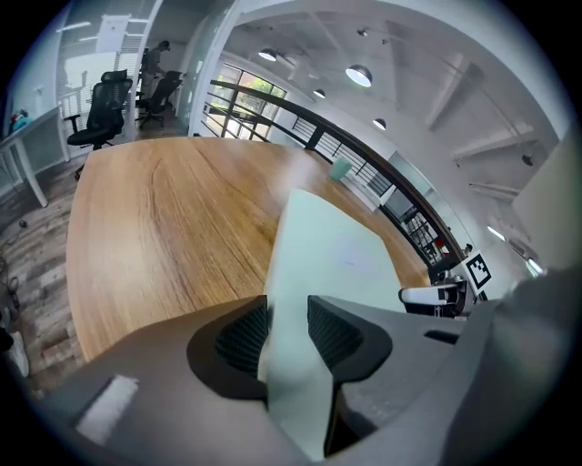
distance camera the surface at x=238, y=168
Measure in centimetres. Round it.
I'd estimate 29 cm.

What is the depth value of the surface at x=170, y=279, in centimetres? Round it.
Maybe 11 cm.

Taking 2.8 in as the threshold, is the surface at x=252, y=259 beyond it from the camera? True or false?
True.

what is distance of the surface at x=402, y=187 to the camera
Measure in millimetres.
Roughly 672 mm.

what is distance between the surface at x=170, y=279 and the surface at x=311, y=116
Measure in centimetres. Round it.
My estimate is 121 cm.

